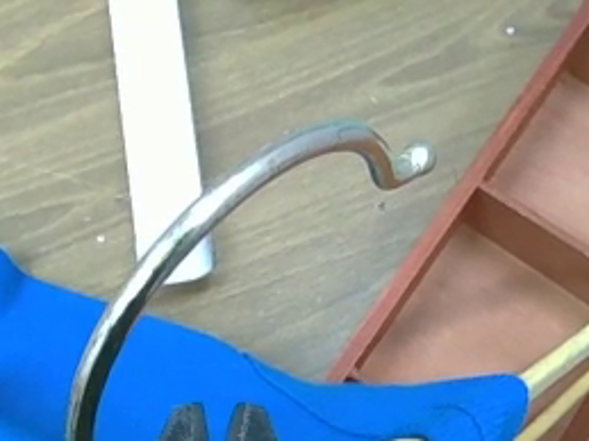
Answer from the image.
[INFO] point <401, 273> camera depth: 328 millimeters.
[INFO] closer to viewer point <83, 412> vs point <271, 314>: Point <83, 412>.
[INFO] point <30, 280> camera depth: 367 millimeters.
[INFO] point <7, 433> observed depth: 329 millimeters.
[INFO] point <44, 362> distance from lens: 345 millimeters.
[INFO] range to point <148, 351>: 335 millimeters.
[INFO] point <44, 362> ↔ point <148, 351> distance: 45 millimeters.
